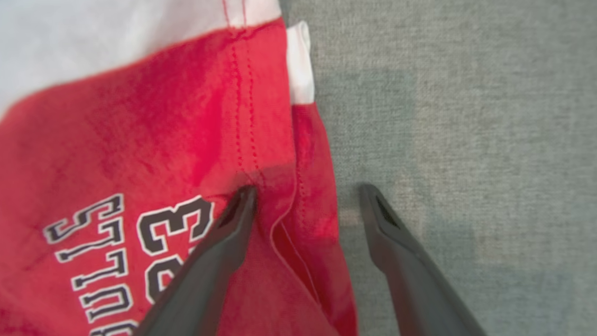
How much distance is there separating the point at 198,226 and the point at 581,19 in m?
0.149

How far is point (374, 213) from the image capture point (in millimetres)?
84

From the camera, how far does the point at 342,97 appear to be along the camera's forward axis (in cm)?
9.1

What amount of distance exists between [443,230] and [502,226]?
0.068ft

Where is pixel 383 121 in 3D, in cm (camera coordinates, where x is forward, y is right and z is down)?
(9.0, 2.9, -1.6)

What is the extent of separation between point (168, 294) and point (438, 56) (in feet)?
0.350

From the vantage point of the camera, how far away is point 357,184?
0.094 metres

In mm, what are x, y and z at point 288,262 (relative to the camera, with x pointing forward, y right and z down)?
(95, -4, 35)

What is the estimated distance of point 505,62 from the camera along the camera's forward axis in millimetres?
86

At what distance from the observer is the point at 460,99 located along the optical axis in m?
0.088

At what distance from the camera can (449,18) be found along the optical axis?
86 millimetres

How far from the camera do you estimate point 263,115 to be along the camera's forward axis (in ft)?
0.293

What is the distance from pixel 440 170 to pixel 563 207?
46 millimetres

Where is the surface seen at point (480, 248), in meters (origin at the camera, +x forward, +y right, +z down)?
(0.093, 0.066, 0.029)

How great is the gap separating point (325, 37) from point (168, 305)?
3.61 inches

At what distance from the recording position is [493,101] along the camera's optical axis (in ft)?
0.286

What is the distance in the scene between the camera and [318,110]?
0.302 feet

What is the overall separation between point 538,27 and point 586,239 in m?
0.077
